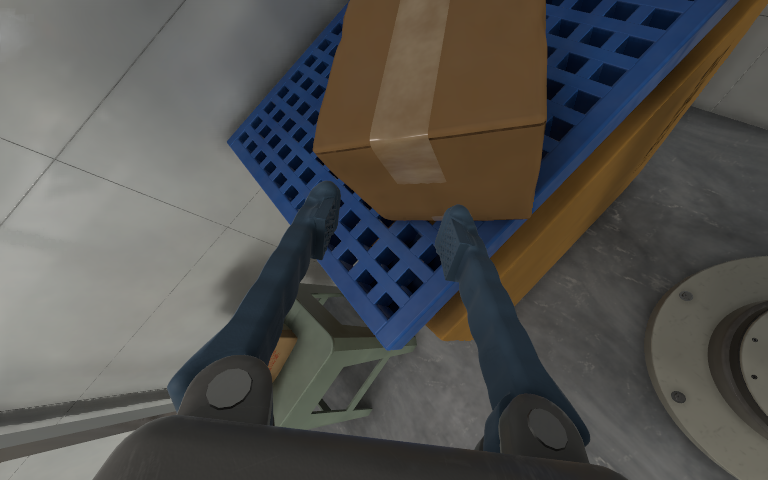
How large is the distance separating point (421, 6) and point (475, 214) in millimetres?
178

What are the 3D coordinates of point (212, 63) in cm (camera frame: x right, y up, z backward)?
(-28.8, 29.6, -47.6)

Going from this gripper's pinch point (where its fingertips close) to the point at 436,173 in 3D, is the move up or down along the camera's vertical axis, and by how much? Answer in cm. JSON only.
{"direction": "up", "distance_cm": 3.8}

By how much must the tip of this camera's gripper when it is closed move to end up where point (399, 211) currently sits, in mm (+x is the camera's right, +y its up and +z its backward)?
(13, 17, -130)

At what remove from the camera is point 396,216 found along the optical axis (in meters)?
0.323

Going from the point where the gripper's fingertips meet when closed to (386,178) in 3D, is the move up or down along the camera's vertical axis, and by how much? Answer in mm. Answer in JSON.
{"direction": "up", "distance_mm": 38}

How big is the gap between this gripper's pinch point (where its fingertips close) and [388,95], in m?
0.092

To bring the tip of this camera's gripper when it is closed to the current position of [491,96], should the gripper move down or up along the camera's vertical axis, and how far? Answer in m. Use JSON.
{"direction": "up", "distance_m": 0.071}

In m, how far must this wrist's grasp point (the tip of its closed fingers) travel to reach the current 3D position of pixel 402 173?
0.064

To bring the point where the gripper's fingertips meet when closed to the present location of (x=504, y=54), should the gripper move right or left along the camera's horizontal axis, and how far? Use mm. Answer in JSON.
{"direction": "right", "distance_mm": 70}

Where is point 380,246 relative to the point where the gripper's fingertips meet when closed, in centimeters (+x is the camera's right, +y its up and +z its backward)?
(-0.8, -2.1, -16.3)

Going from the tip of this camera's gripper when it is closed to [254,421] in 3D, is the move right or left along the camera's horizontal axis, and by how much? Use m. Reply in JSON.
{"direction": "left", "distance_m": 0.031}

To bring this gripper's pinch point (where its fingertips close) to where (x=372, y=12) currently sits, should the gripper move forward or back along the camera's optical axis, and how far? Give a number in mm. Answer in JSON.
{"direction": "forward", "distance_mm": 62}

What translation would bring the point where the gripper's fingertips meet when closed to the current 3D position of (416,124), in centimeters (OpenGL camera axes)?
(1.7, 6.1, -0.7)

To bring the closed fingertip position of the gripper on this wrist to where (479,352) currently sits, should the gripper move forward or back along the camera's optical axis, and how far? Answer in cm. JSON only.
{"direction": "back", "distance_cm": 6.6}

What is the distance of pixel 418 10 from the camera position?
215mm

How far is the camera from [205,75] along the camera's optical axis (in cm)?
48.0

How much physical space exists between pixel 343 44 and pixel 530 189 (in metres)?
0.196

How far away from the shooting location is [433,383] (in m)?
0.933

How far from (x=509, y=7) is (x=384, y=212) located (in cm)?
19.6
